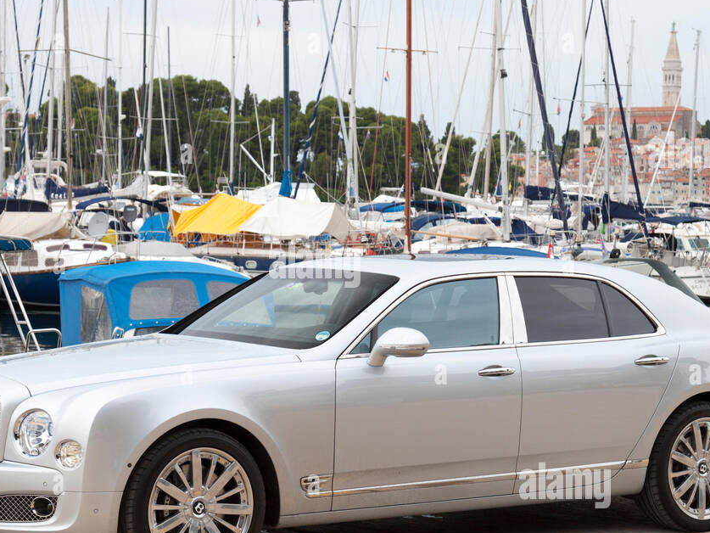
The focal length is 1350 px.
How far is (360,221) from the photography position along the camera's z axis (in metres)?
42.4

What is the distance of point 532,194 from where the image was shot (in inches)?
1731

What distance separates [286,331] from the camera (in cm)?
720

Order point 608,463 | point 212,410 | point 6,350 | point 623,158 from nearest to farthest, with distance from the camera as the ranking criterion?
point 212,410 < point 608,463 < point 6,350 < point 623,158

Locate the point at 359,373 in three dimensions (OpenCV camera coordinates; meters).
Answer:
(0.02, 0.54, 6.88)

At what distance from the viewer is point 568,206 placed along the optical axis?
43.1 meters

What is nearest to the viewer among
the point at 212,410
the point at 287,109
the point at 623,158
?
the point at 212,410

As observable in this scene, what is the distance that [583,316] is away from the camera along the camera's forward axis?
25.8 ft

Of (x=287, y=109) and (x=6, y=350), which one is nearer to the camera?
(x=6, y=350)

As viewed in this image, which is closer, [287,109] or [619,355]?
[619,355]

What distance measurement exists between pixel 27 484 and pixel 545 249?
89.2 feet

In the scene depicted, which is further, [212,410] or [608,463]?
[608,463]

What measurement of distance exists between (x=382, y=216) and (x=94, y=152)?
2176 cm

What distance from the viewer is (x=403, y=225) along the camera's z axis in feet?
138

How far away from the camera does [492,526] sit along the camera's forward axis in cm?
810

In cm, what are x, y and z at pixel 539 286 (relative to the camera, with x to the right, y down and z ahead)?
(107, 12, 782)

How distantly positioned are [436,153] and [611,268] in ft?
117

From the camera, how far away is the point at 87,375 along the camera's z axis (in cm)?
643

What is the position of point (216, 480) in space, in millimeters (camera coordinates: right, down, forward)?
(-664, 1029, 6441)

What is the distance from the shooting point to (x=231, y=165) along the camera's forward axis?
5908 cm

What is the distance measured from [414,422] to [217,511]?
3.83ft

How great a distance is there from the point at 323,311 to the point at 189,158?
2325 inches

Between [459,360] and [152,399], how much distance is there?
179 centimetres
